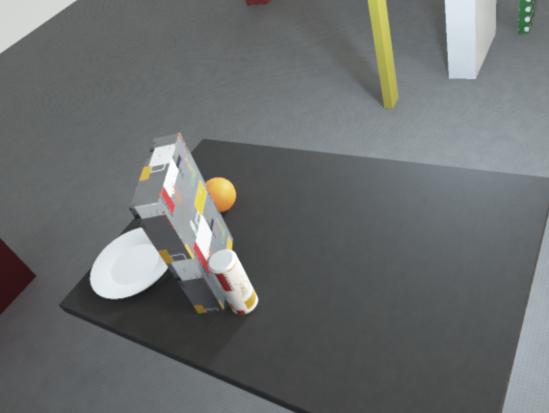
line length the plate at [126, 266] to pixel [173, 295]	16.6 cm
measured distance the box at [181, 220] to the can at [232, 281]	13.9 cm
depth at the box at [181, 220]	83.5 cm
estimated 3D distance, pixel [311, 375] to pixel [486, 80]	210.3 cm
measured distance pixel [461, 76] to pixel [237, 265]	205.9 cm
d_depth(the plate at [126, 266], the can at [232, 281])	24.8 cm
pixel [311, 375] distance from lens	81.1 cm
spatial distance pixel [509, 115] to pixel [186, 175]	182.6 cm
